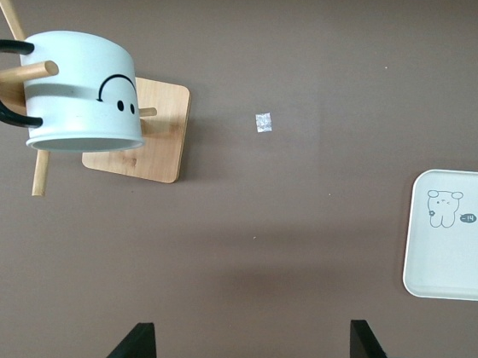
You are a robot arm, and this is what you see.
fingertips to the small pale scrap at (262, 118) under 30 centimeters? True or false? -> false
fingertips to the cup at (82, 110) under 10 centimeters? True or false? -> false
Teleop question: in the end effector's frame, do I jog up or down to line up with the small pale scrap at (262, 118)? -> up
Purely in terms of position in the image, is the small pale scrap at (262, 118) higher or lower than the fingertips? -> higher
